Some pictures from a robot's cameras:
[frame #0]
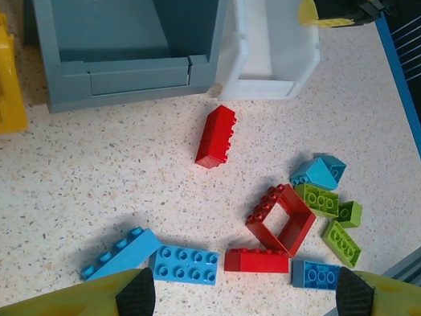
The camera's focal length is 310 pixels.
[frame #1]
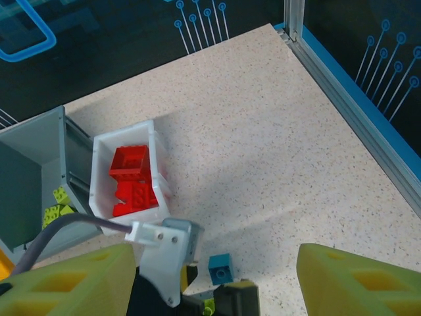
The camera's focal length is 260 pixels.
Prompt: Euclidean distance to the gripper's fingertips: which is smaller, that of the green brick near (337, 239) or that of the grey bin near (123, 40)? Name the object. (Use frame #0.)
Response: the grey bin

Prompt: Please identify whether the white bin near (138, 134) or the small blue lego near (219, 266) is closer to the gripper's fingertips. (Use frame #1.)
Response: the small blue lego

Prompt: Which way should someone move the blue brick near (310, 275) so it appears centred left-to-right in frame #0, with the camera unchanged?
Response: left

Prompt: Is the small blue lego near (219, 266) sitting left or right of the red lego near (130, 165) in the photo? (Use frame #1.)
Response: right

